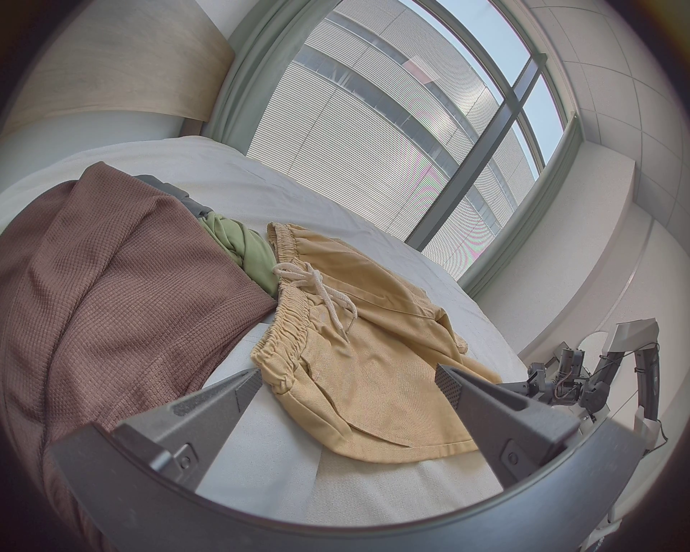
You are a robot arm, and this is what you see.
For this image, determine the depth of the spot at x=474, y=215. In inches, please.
I'd estimate 53.9in.
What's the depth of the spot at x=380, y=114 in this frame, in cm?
I'd estimate 91.5cm.
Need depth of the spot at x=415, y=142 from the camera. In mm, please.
Looks like 1051mm.
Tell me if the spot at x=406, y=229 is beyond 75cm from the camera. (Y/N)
Y
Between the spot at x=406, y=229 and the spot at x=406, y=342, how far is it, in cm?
That's roughly 135.3cm.
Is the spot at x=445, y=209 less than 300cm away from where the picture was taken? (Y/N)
Y
